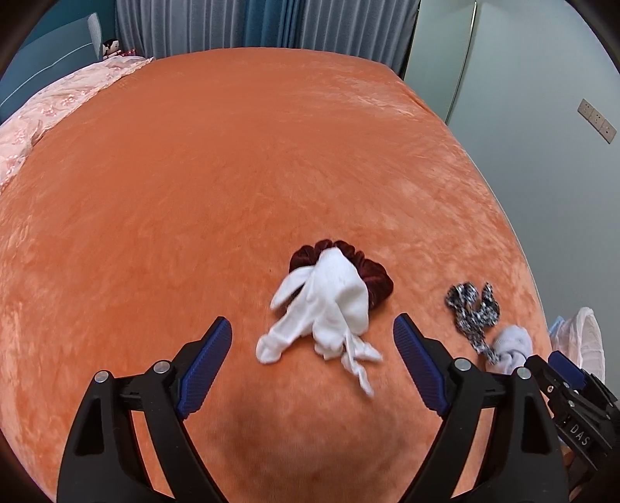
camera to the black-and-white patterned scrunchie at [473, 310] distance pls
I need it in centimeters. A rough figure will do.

19 cm.

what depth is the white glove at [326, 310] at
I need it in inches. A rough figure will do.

Around 6 in.

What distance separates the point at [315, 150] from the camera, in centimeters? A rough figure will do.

It's about 33 cm away.

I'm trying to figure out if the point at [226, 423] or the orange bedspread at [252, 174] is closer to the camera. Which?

The nearer one is the point at [226, 423].

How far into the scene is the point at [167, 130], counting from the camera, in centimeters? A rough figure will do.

Estimated at 34 cm.

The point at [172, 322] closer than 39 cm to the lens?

yes

